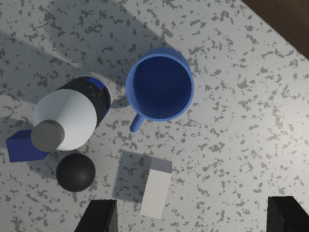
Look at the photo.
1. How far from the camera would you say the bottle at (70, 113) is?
about 41.3 centimetres
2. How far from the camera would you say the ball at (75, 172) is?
about 54.0 centimetres
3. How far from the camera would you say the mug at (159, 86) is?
about 55.3 centimetres
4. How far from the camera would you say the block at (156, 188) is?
about 54.6 centimetres
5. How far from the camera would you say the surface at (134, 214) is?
about 61.1 centimetres
